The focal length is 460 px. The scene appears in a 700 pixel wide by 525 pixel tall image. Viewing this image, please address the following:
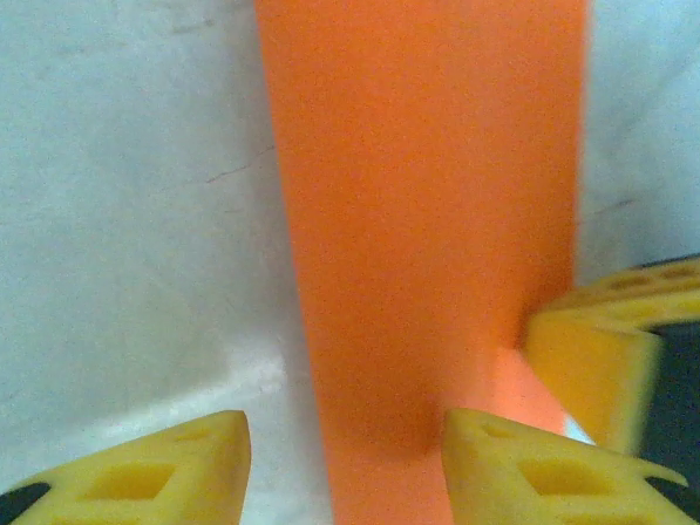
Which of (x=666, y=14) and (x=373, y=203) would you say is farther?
(x=666, y=14)

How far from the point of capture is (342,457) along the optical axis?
0.119 metres

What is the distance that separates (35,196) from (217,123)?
0.036m

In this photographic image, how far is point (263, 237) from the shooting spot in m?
0.100

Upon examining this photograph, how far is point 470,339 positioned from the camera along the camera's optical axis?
0.394 ft

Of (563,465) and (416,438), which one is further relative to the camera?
(416,438)

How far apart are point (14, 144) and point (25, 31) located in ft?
0.063

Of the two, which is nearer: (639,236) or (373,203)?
(373,203)

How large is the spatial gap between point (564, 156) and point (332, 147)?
2.67 inches

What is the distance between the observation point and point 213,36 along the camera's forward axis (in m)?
0.086

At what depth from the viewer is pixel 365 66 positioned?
0.093 m

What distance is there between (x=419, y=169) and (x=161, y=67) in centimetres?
5.5

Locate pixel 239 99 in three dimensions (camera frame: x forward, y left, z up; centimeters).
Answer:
(9.0, 2.2, 3.3)

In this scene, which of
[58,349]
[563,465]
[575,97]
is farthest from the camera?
[575,97]

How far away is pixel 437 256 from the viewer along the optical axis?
108 millimetres

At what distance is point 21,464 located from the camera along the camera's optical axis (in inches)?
3.74

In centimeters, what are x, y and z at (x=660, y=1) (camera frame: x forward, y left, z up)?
(12.1, -8.2, 6.9)

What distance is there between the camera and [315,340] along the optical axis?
108 millimetres

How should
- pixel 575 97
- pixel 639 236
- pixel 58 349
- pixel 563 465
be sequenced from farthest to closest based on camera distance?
pixel 639 236 → pixel 575 97 → pixel 58 349 → pixel 563 465

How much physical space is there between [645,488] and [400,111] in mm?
76

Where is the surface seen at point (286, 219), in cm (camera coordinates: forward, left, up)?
(10.1, 1.4, 0.9)

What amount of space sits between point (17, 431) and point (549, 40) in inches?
5.84

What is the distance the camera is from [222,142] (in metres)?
0.092
